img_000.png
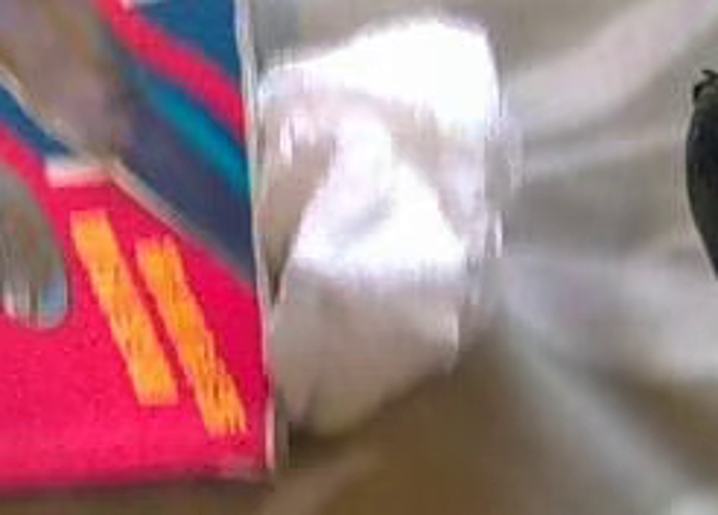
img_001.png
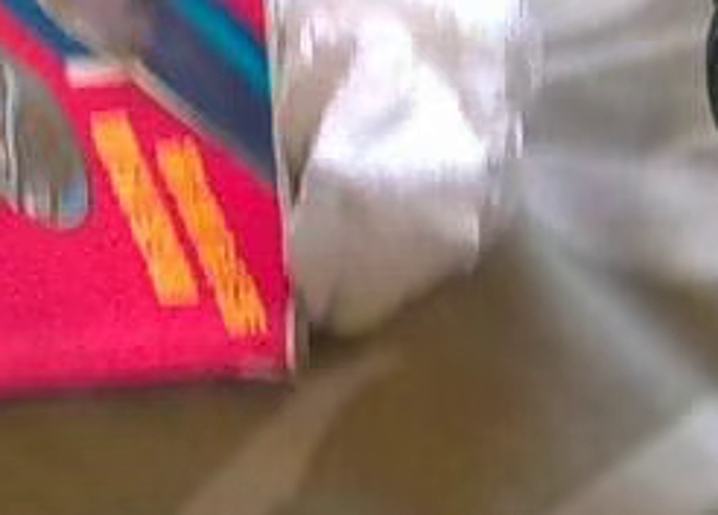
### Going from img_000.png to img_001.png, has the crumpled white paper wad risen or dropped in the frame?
Risen

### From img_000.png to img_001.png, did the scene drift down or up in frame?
Up

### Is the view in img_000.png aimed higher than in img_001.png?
Yes

